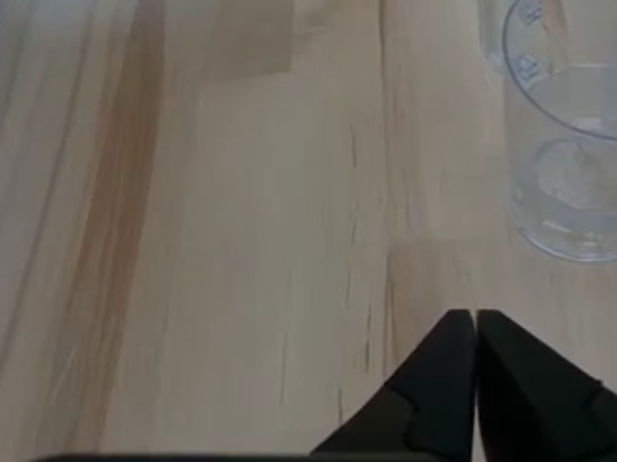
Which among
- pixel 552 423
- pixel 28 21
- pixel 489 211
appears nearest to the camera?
pixel 552 423

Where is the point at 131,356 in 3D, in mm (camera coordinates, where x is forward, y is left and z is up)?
(258, 69, -50)

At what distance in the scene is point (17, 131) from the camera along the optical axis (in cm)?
34.2

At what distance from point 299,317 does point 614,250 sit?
0.423 ft

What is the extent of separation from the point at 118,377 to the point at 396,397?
0.206 meters

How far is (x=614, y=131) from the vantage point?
0.246 metres

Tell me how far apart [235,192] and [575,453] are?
240mm

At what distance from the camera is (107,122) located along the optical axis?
32.9 cm

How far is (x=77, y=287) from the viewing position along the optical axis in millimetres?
282

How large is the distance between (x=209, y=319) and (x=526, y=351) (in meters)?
0.190

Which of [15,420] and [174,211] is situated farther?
[174,211]

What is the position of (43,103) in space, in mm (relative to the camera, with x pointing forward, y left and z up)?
(348, 135, 67)

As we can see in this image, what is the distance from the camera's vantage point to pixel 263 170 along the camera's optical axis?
28.8 centimetres

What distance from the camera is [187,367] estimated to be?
24.9cm

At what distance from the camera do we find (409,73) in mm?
293

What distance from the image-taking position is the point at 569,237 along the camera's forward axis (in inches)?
9.07

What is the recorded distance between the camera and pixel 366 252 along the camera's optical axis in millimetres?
252

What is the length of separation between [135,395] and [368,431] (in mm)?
203

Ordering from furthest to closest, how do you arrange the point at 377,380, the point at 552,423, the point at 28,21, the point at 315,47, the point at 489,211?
the point at 28,21 → the point at 315,47 → the point at 489,211 → the point at 377,380 → the point at 552,423

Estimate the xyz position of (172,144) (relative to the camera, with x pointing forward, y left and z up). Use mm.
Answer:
(310, 63, 42)

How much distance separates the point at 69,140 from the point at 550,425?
1.020ft

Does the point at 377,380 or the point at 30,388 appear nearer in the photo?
the point at 377,380

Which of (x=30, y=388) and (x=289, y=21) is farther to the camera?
(x=289, y=21)
